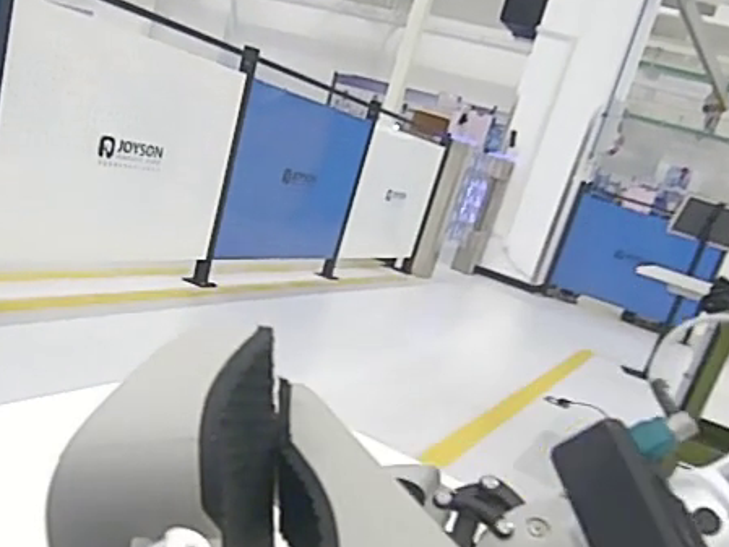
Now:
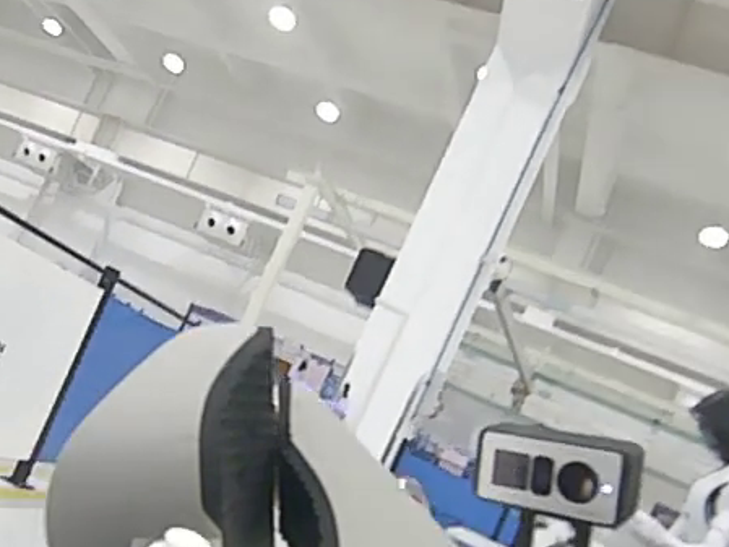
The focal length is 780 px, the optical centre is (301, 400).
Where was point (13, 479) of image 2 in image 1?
[195, 279]
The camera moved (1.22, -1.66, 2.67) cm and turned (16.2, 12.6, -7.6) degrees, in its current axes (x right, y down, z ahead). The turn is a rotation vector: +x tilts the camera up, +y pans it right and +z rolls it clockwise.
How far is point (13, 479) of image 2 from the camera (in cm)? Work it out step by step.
Same point in image 1: (195, 279)
Lens distortion: small
Without the rotation = (195, 279) rotated by (-16.2, -12.6, 7.6) degrees = (16, 475)
Parallax in y = 475 - 479 = -4 px, too small to triangulate
Estimated depth: about 375.2 cm
